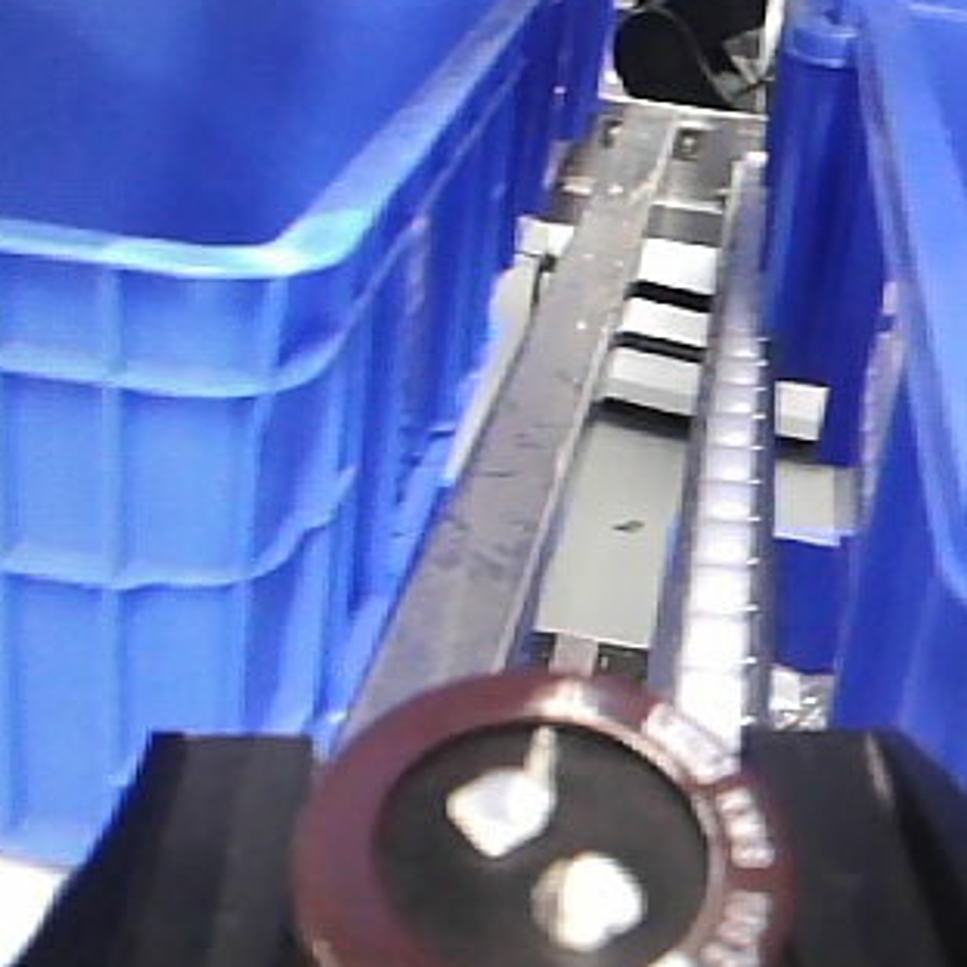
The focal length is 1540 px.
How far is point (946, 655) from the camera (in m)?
0.26
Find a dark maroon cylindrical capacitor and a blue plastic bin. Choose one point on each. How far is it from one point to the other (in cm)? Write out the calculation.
Dark maroon cylindrical capacitor: at (540, 872), depth ~ 8.8 cm
Blue plastic bin: at (10, 289), depth ~ 30.7 cm
Gap across the image ~ 11.6 cm
Depth gap = 30.7 - 8.8 = 21.9 cm
Total distance = sqrt(gap across the image**2 + depth gap**2) = sqrt(11.6**2 + 21.9**2) = 24.8 cm
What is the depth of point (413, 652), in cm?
44.6
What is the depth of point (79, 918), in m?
0.09
